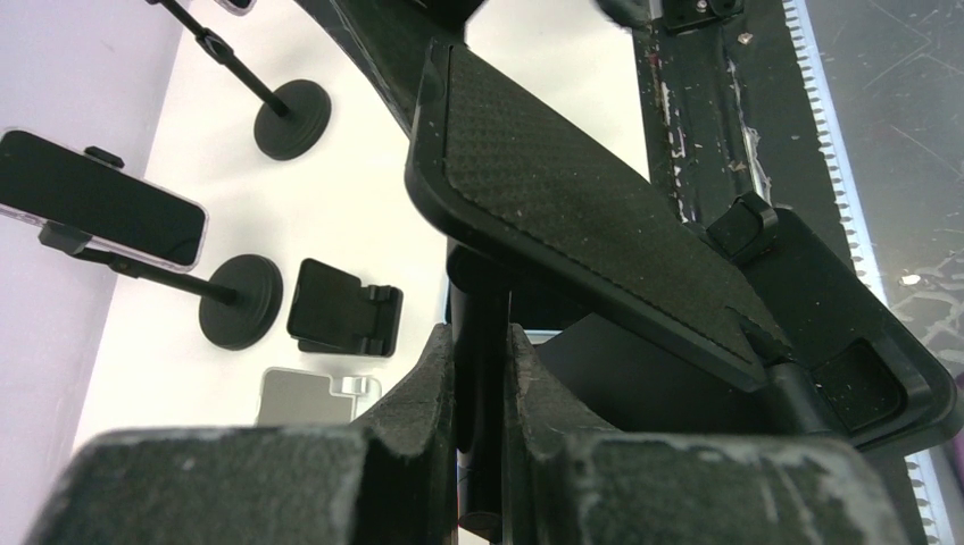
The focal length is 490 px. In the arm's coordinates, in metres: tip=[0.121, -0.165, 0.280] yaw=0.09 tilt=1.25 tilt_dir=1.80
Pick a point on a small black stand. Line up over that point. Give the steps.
Small black stand: at (346, 315)
Spot straight below the gripper: (616, 404)
Gap right in the image ≈ -0.227 m
Gap up in the image ≈ 0.085 m
Image right, in the arm's axes = (cos(yaw), sin(yaw)) = (cos(0.09), sin(0.09)) = (0.996, 0.090)
Image up, in the arm's axes = (-sin(yaw), cos(yaw)) = (-0.090, 0.996)
Move = gap right × image right + gap up × image up = -0.227 × (0.996, 0.090) + 0.085 × (-0.090, 0.996) = (-0.234, 0.064) m
Target = tip + move = (0.121, -0.165) + (-0.234, 0.064) = (-0.113, -0.101) m
Length of the move = √((-0.234)² + 0.064²) = 0.243 m
Lined up to begin with (within 0.02 m)? 0.243 ≥ 0.02, so no
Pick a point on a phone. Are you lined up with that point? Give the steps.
Phone: at (61, 187)
Spot straight below the gripper: (616, 404)
Gap right in the image ≈ -0.370 m
Gap up in the image ≈ 0.158 m
Image right, in the arm's axes = (cos(yaw), sin(yaw)) = (cos(0.09), sin(0.09)) = (0.996, 0.090)
Image up, in the arm's axes = (-sin(yaw), cos(yaw)) = (-0.090, 0.996)
Move = gap right × image right + gap up × image up = -0.370 × (0.996, 0.090) + 0.158 × (-0.090, 0.996) = (-0.383, 0.124) m
Target = tip + move = (0.121, -0.165) + (-0.383, 0.124) = (-0.262, -0.041) m
Length of the move = √((-0.383)² + 0.124²) = 0.403 m
Lined up (within 0.02 m)? 0.403 ≥ 0.02, so no
